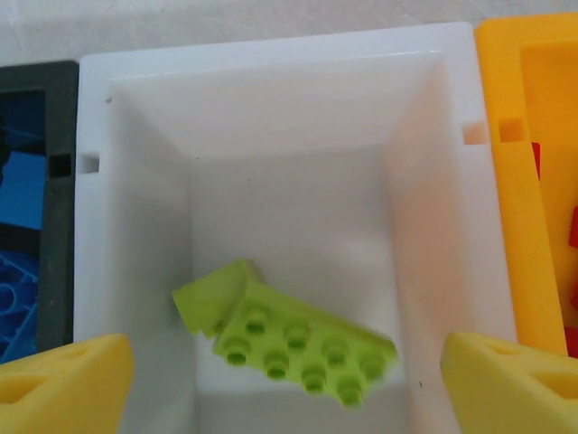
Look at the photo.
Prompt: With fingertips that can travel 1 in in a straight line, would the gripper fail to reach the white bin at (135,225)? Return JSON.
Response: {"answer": true}

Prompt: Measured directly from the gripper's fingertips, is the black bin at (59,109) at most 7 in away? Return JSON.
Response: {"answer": true}

